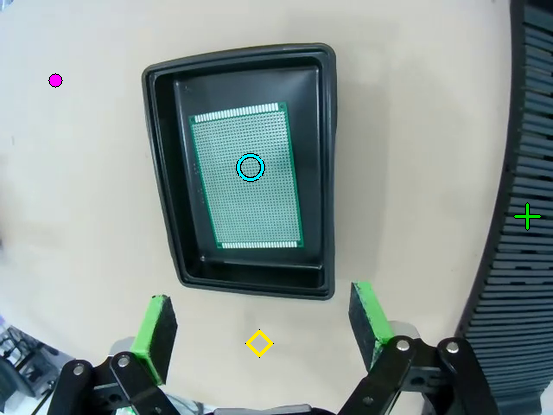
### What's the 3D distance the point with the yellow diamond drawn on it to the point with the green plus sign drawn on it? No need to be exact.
289 mm

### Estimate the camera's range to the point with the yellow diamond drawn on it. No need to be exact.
325 mm

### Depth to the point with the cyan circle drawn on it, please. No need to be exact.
244 mm

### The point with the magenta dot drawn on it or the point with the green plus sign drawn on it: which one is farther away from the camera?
the point with the magenta dot drawn on it

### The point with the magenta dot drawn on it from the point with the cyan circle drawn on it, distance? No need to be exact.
235 mm

